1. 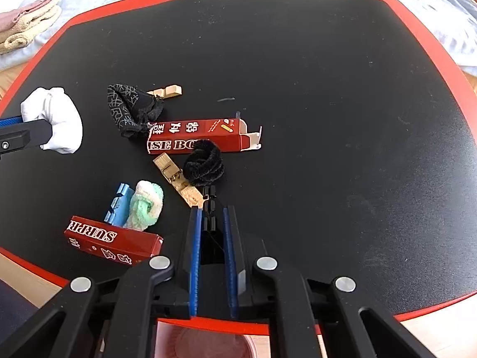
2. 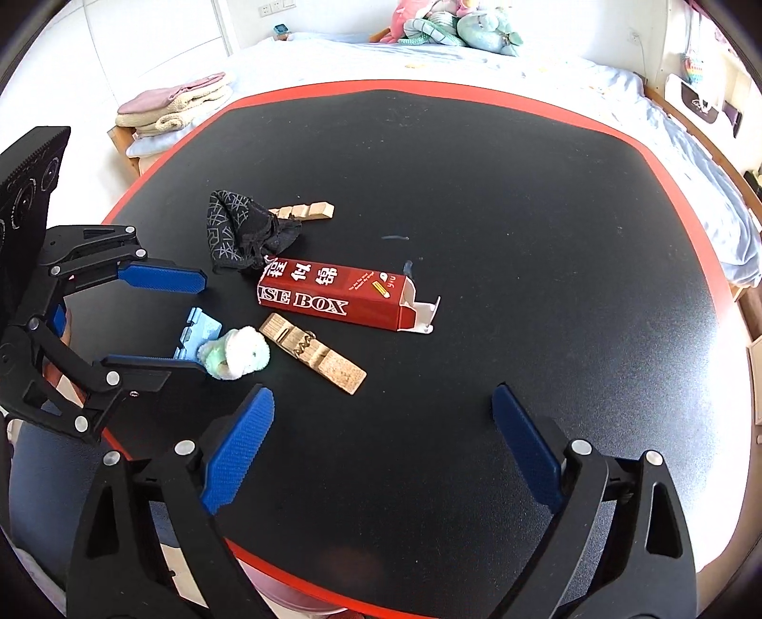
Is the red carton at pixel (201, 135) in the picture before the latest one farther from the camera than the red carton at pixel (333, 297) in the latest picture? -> yes
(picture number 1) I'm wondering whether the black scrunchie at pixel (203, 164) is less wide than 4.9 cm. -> yes
